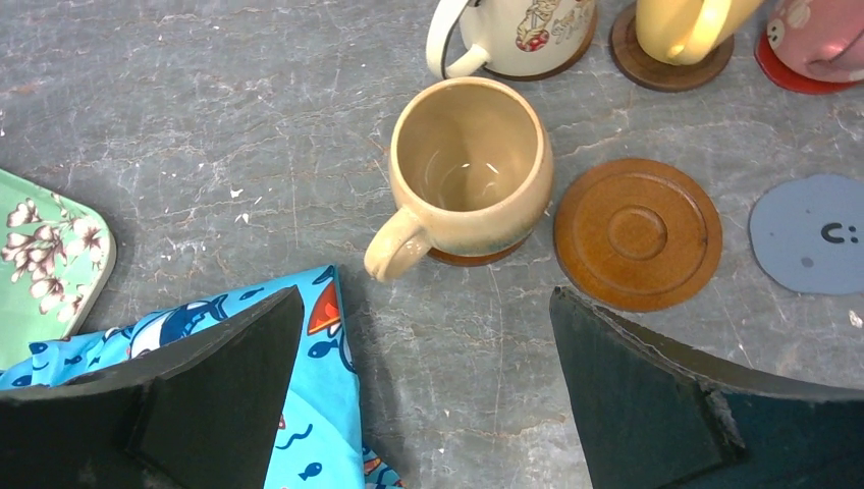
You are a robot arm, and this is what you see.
In photo terms, if a rope tied to the ringed brown coaster @ x=637, y=218 is pulled leftwards, does the ringed brown coaster @ x=637, y=218 move away from the centre or toward the centre?

Toward the centre

Could the gripper sweep through the whole left half of the photo and hit the blue-grey coaster @ x=808, y=213?

No

From which side should air be blown at the ringed brown coaster @ x=637, y=218 to move it away from the photo's middle, right or left?

Left

